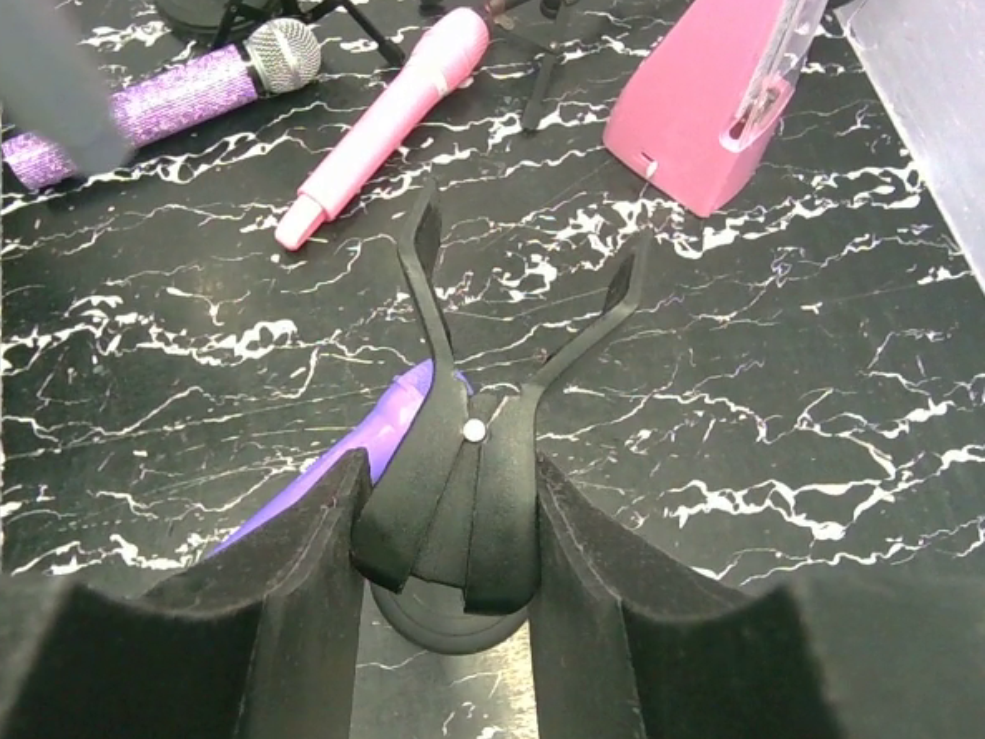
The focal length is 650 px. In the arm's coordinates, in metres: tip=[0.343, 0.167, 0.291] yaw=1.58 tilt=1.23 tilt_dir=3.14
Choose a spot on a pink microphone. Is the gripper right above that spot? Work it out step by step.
Pink microphone: at (450, 47)
Going straight down, the gripper lands at: (447, 468)
Gap right in the image ≈ 0.005 m
Gap up in the image ≈ 0.377 m
Image right, in the arm's axes = (cos(yaw), sin(yaw)) = (cos(1.58), sin(1.58)) = (-0.009, 1.000)
Image up, in the arm's axes = (-sin(yaw), cos(yaw)) = (-1.000, -0.009)
Move = gap right × image right + gap up × image up = 0.005 × (-0.009, 1.000) + 0.377 × (-1.000, -0.009) = (-0.377, 0.002) m
New position = tip + move = (0.343, 0.167) + (-0.377, 0.002) = (-0.034, 0.169) m
Length of the move = √((-0.377)² + 0.002²) = 0.377 m
Lined up (within 0.02 m)? 0.377 ≥ 0.02, so no
